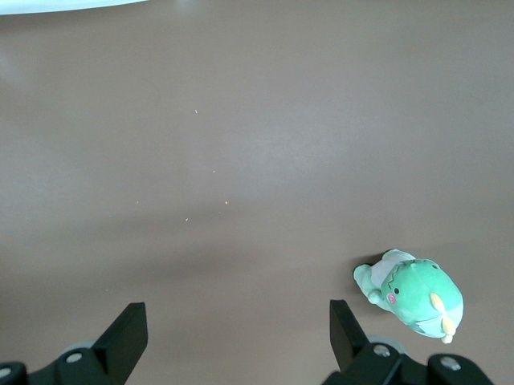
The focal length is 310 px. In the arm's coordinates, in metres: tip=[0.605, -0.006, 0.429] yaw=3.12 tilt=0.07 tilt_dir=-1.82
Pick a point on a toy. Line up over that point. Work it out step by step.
Toy: pixel (411, 288)
Where the gripper would land: (247, 214)
Offset right in the picture ≈ 0.235 m
Offset up in the picture ≈ -0.090 m
Picture right, in the arm's axes = (cos(yaw), sin(yaw)) = (cos(3.12), sin(3.12)) = (-1.000, 0.022)
Picture up, in the arm's axes = (-sin(yaw), cos(yaw)) = (-0.022, -1.000)
Move = offset right × picture right + offset up × picture up = 0.235 × (-1.000, 0.022) + (-0.090) × (-0.022, -1.000) = (-0.233, 0.095) m
Goal = tip + move = (0.605, -0.006) + (-0.233, 0.095) = (0.372, 0.089) m
Distance to move = √((-0.233)² + 0.095²) = 0.252 m
Lined up already (within 0.02 m)? 0.252 ≥ 0.02, so no
